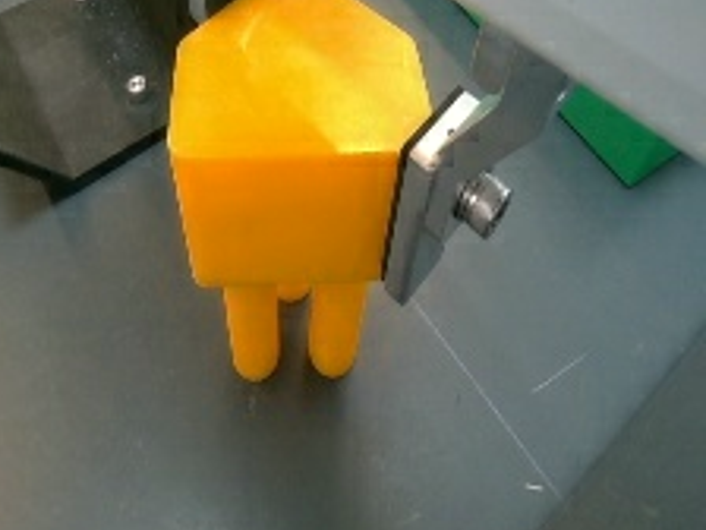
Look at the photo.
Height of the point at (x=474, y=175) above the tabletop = 0.10 m.
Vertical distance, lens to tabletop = 0.18 m.
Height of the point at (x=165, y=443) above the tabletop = 0.00 m.
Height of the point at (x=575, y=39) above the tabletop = 0.14 m.
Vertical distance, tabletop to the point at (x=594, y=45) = 0.14 m.
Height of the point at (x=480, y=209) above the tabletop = 0.10 m.
